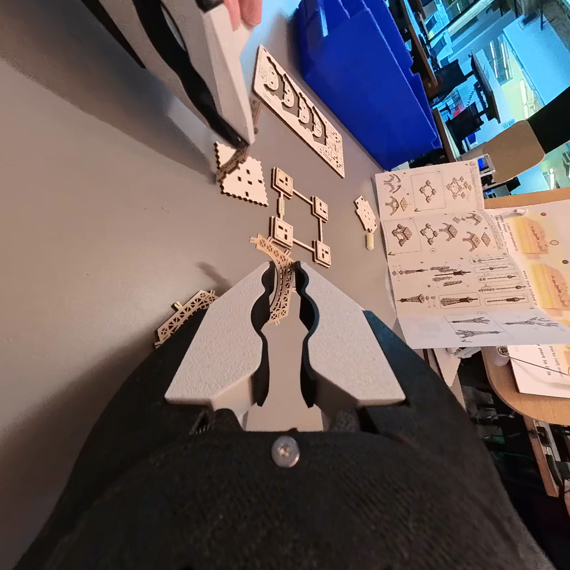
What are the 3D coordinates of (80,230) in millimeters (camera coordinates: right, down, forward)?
(-103, -27, 120)

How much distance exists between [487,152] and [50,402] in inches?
91.62

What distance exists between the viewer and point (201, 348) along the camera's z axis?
77mm

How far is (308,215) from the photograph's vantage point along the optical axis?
0.875ft

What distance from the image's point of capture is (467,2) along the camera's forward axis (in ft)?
14.618

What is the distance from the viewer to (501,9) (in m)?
4.511

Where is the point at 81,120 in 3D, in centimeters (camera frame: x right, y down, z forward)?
(-11.3, -9.2, 13.3)

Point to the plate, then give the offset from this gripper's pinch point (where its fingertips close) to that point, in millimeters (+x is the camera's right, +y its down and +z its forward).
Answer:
(245, 183), offset (-34, -73, 54)

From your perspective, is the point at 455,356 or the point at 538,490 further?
the point at 538,490

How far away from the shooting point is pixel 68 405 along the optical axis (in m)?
0.101

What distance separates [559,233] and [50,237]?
573mm

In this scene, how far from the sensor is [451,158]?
1.668m

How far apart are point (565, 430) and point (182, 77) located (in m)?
2.401

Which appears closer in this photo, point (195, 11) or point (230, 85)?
point (195, 11)

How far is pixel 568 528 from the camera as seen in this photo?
1023 millimetres

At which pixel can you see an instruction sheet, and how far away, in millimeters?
[447, 256], 368 millimeters

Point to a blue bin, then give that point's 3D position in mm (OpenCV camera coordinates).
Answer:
(364, 77), at (112, -294, 339)

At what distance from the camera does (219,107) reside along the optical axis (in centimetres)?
14.2

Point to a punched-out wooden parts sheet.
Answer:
[299, 111]

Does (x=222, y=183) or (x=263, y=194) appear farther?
(x=263, y=194)

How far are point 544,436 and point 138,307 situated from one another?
69.59 inches
